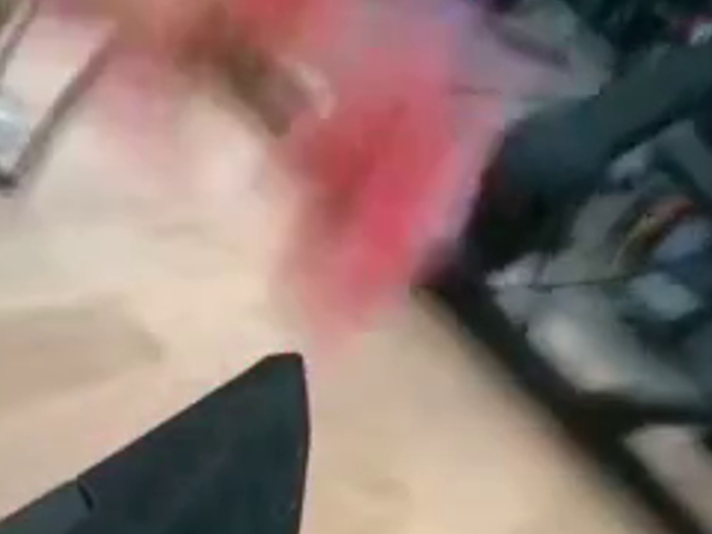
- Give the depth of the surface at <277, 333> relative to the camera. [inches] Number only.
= 23.6
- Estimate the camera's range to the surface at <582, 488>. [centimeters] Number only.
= 70.1
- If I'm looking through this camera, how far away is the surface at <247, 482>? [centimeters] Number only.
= 8.6
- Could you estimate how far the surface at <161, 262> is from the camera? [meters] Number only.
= 0.579
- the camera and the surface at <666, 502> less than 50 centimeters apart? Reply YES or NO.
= NO
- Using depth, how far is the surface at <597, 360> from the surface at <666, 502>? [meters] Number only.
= 0.121
